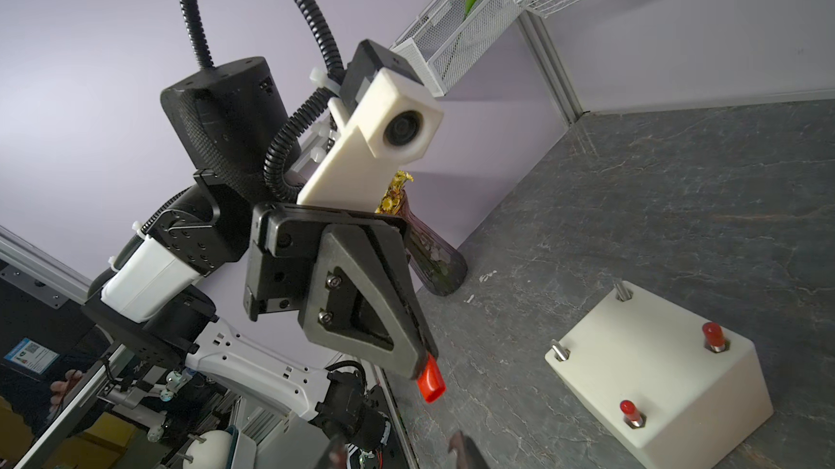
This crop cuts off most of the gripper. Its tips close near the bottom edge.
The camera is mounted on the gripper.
> Lateral offset, tool tip to the single red sleeve @ (431, 386)?
Right: 13 millimetres
> remaining fingertip advance to the single red sleeve @ (431, 386)?
Approx. 40 millimetres
